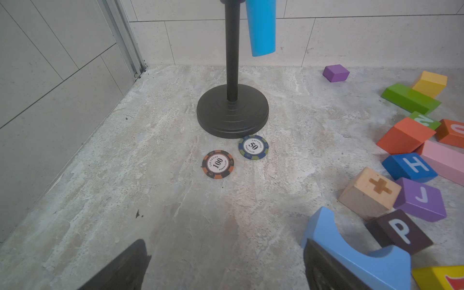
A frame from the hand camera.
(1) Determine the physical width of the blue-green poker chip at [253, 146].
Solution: About 3.9 centimetres.
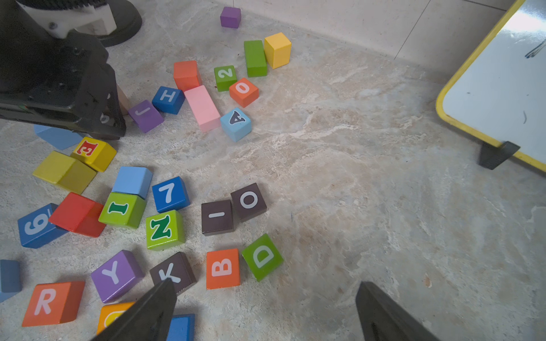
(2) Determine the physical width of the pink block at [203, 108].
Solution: About 2.9 centimetres.
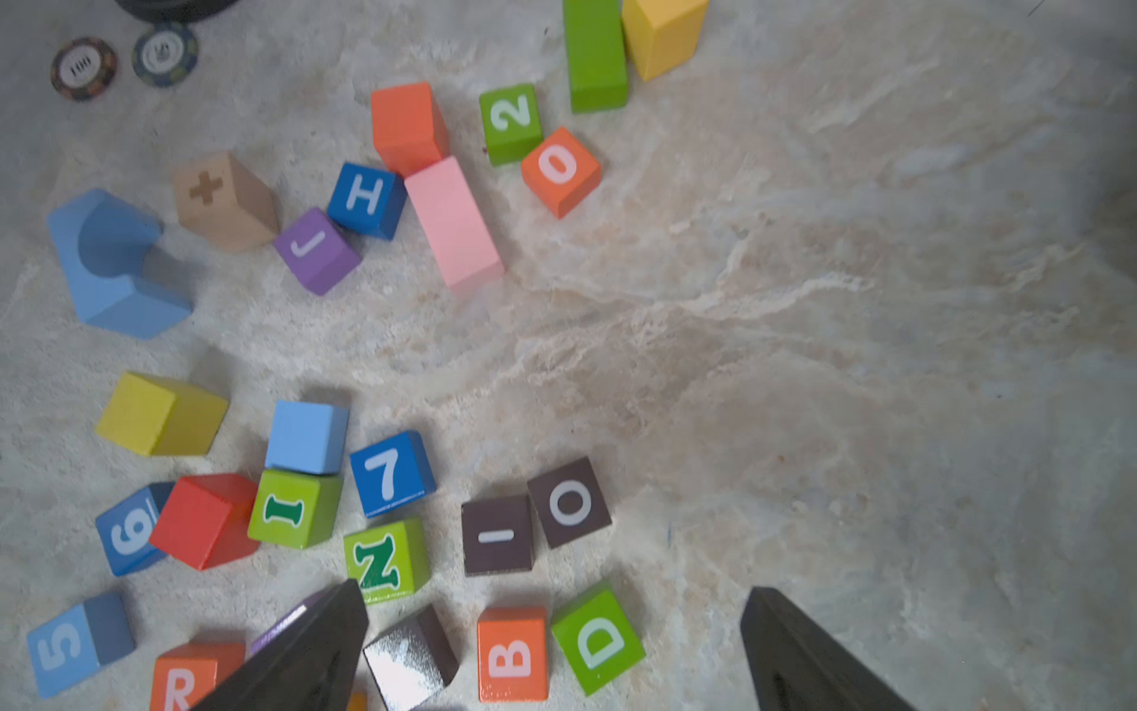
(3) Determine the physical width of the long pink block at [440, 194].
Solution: About 2.9 centimetres.
